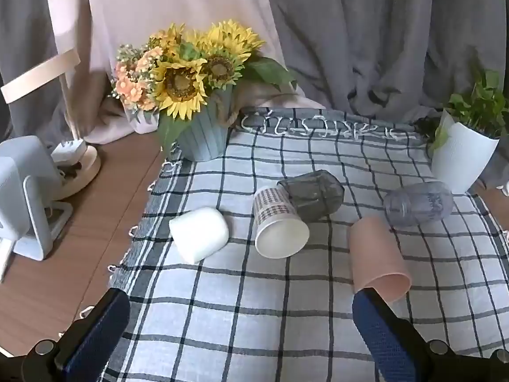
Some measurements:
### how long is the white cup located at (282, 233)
Around 4.1 in long.

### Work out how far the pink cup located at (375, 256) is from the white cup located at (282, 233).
Roughly 5.0 in in a straight line.

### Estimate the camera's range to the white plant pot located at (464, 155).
About 15.5 in.

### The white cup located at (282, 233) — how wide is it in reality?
2.5 in, roughly.

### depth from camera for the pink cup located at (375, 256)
About 11.8 in from the camera.

